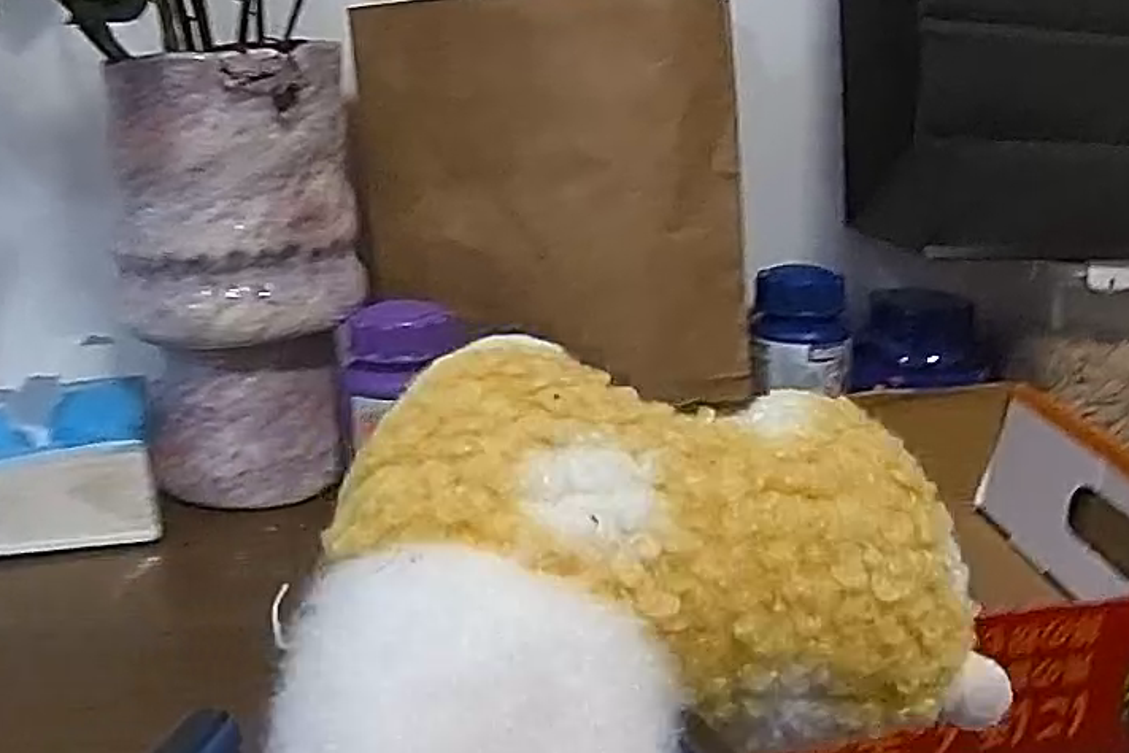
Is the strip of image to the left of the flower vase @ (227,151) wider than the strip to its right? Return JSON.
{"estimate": "no"}
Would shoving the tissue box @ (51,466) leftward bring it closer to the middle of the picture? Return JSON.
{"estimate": "no"}
